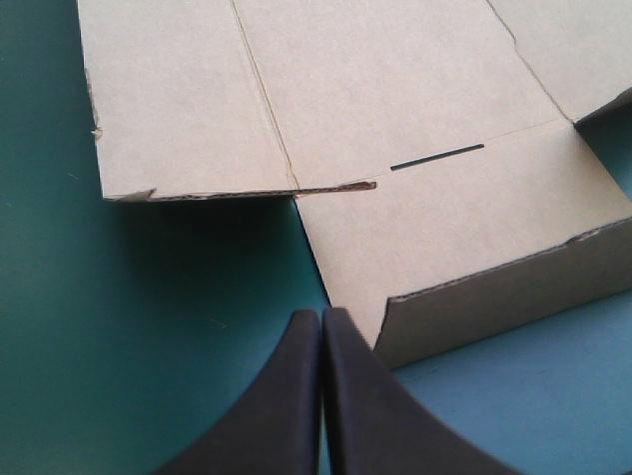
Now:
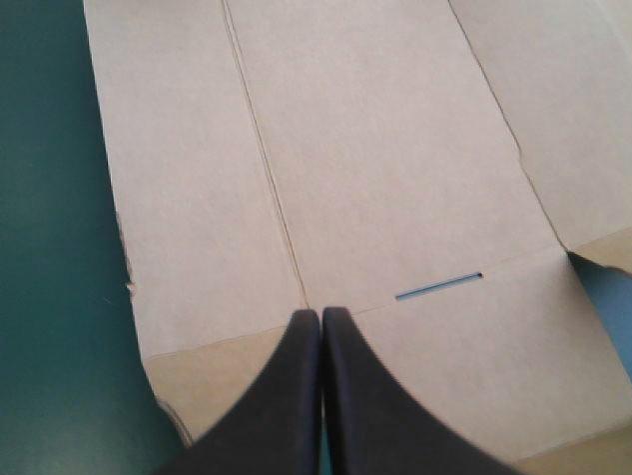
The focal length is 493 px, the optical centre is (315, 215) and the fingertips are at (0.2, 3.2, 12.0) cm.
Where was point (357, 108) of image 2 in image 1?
[345, 8]
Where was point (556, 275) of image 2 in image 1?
[563, 144]
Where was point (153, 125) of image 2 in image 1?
[130, 6]
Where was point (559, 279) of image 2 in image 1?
[567, 147]
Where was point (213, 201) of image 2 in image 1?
[192, 75]
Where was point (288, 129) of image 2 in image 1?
[272, 24]
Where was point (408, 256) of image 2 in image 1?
[403, 131]
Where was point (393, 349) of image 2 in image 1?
[390, 213]
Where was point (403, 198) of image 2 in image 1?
[396, 81]
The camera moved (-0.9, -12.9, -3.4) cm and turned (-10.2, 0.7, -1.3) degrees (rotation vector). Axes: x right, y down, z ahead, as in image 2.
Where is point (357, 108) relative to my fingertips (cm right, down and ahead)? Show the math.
Match in image 1: (345, 8)
Lens distortion: small
With the camera's turn undone = (345, 8) rotated by (10.2, -0.7, 1.3) degrees = (348, -104)
Shift in y = -104 − 108 = -212 px
Pixels from centre = -104 − 215 = -319 px
Depth = (focal length × move down − pixels from centre × move ahead) / shift = (493 × (-12.9) − (-319) × (-3.4)) / (-212) = (-6359.7 − 1084.6) / (-212) = -7444.3 / (-212) = 35.1 cm
Right of the camera = (x − centre x) × depth / focal length = (357 − 315) × 35.1 / 493 = 3.0 cm
Down from the camera = (y − centre y) × depth / focal length = (108 − 215) × 35.1 / 493 = -7.6 cm
From the fingertips = (right, down, depth) − fingertips = (3.0, -7.6, 35.1) − (0.2, 3.2, 12.0) = (2.8, -10.8, 23.1) cm
Would the fingertips close on that exact spot? no
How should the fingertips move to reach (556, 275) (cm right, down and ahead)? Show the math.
Match in image 1: (563, 144)
Lens distortion: small
With the camera's turn undone = (563, 144) rotated by (10.2, -0.7, 1.3) degrees = (568, 58)
Shift in y = 58 − 275 = -217 px
Pixels from centre = 58 − 215 = -157 px
Depth = (focal length × move down − pixels from centre × move ahead) / shift = (493 × (-12.9) − (-157) × (-3.4)) / (-217) = (-6359.7 − 533.8) / (-217) = -6893.5 / (-217) = 31.8 cm
Right of the camera ≈ 15.4 cm
Down from the camera ≈ 3.8 cm
From the fingertips = (right, down, depth) − fingertips = (15.4, 3.8, 31.8) − (0.2, 3.2, 12.0) = (15.2, 0.6, 19.8) cm
Would the fingertips close on that exact spot? no
